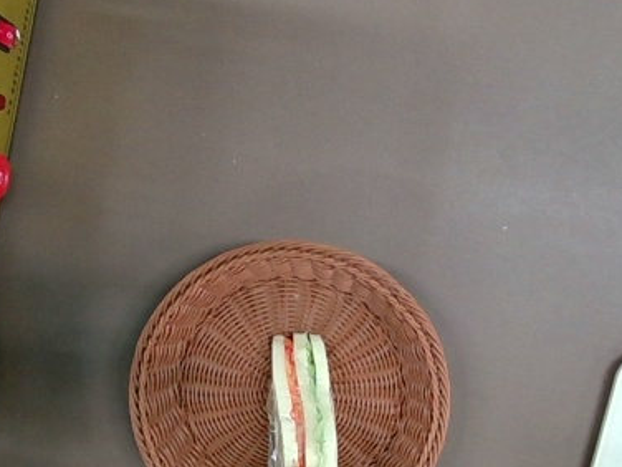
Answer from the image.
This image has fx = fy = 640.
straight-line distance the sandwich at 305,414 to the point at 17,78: 40.4 cm
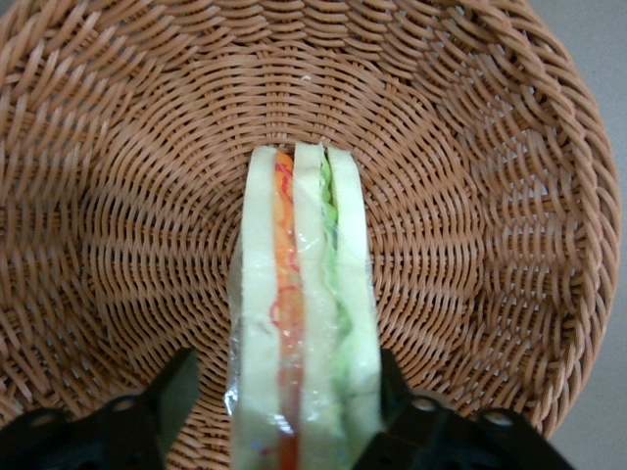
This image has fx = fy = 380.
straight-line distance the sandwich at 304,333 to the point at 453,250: 10.4 cm
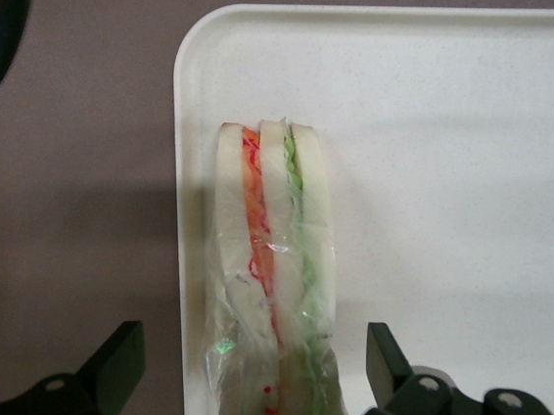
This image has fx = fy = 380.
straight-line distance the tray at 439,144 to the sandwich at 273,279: 11.4 cm
